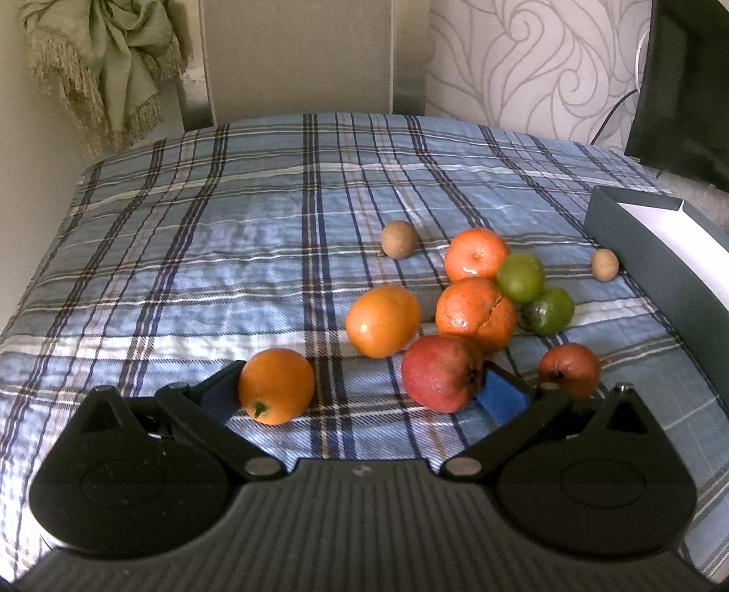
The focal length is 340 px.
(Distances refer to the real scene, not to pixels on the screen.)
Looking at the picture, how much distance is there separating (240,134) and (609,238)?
0.400 metres

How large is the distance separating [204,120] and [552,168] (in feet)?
1.695

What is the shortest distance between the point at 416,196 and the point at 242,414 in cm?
22.4

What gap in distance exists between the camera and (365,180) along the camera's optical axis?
311 mm

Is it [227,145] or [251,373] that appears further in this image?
[227,145]

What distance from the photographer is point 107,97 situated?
297mm

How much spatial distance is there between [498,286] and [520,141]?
1.186 ft

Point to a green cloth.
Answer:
[104, 58]

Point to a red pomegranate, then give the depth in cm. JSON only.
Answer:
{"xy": [441, 372], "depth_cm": 12.5}

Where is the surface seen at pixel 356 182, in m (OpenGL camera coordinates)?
(-0.007, 0.096, -0.306)

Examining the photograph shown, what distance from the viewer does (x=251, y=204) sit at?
27.7cm

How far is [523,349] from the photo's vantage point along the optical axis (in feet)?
0.536

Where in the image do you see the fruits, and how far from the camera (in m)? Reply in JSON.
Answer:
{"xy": [604, 265], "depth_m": 0.198}

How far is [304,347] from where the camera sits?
0.167 m

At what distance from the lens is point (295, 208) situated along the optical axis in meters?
0.271

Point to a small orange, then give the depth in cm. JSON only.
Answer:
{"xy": [276, 385], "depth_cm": 12.5}

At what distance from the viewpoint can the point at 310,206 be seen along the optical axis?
0.272 meters

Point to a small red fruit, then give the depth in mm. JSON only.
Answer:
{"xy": [569, 370], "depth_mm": 123}

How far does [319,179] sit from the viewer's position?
0.312m

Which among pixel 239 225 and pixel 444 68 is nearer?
pixel 239 225

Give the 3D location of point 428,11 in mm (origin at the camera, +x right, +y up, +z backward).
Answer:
(93, 399, -367)

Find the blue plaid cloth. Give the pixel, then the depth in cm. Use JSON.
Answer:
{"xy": [228, 255], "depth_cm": 22.3}

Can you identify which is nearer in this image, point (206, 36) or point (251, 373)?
point (251, 373)
